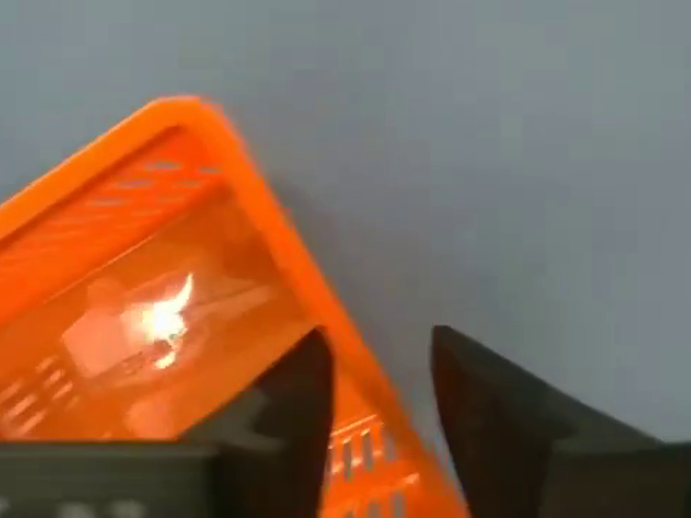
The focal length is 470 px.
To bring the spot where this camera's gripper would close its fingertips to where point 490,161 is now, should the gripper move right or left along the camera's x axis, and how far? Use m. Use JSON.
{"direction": "right", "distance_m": 0.034}

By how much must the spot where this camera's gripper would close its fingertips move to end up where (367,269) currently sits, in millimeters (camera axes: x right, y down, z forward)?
(-2, -17, 43)

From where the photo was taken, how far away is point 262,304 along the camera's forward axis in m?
0.155

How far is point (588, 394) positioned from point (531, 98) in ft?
0.336

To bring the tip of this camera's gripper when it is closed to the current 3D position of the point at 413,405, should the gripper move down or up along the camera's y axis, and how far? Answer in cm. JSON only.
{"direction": "down", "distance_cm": 3.2}

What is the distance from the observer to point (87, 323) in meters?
0.158

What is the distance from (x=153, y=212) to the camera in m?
0.135

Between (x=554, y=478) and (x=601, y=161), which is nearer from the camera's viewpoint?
(x=554, y=478)

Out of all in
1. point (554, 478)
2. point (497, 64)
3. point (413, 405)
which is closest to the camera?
point (554, 478)

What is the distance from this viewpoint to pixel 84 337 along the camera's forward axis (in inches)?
6.29

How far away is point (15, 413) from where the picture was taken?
0.166 metres

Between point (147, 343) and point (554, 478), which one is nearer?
point (554, 478)

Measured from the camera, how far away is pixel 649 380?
158 mm

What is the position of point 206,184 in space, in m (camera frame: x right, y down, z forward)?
(-0.041, -0.022, 0.138)

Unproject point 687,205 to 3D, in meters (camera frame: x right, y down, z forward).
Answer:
(0.103, -0.016, 0.139)

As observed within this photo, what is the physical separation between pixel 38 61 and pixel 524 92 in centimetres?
14.4

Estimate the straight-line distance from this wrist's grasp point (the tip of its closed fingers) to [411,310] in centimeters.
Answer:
4.8

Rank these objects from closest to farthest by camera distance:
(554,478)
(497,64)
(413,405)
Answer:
1. (554,478)
2. (497,64)
3. (413,405)

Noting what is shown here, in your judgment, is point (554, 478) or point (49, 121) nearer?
point (554, 478)

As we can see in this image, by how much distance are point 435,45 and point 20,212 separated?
0.109 meters

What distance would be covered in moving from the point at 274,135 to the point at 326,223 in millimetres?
31

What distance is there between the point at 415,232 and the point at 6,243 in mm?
106

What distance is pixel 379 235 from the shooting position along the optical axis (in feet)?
0.487

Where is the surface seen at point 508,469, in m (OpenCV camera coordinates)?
(0.024, 0.031, 0.068)

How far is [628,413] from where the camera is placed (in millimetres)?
162

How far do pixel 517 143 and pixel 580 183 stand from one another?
2.3 centimetres

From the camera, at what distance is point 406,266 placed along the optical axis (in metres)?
0.151
